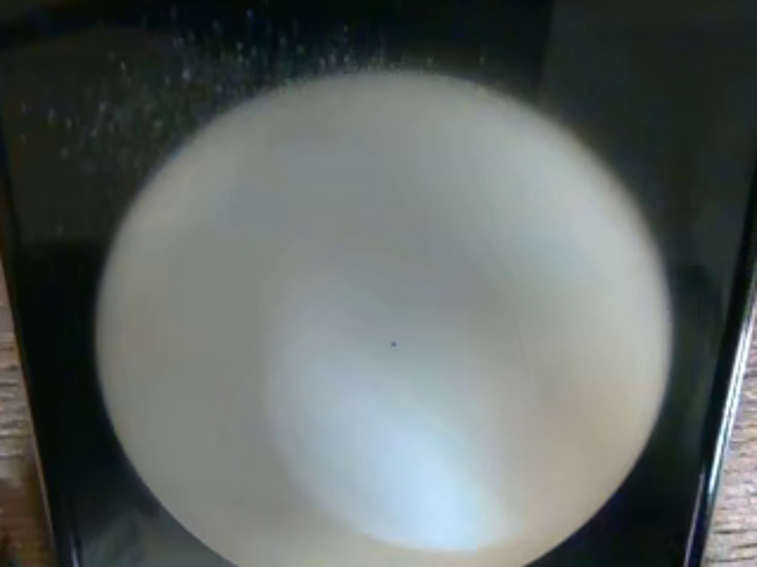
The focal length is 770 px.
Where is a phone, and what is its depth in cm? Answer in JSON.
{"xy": [134, 22], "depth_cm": 7.0}
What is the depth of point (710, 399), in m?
0.09
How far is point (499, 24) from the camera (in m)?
0.07
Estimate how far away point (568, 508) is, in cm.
8.6
